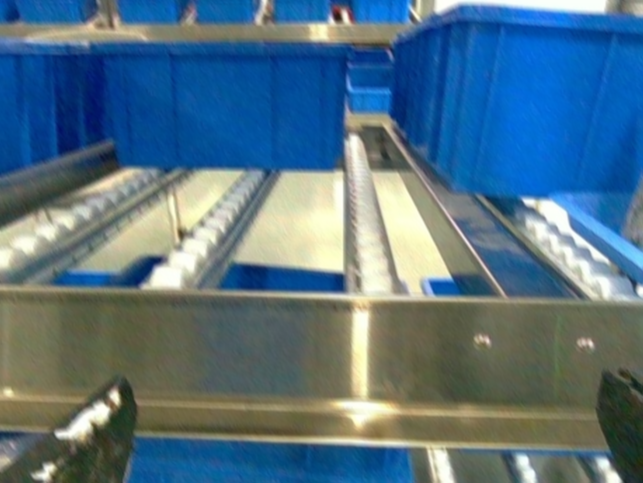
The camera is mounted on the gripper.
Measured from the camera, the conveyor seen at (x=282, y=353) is 32.2cm away.
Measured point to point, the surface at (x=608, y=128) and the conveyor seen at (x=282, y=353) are 40.2cm apart.
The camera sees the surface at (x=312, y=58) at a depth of 74.6cm.
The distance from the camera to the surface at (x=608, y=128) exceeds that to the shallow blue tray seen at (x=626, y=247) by 15.3cm.
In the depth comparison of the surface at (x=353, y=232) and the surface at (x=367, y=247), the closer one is the surface at (x=367, y=247).
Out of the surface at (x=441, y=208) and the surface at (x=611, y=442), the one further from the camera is the surface at (x=441, y=208).
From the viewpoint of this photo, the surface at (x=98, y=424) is 8.3cm away.
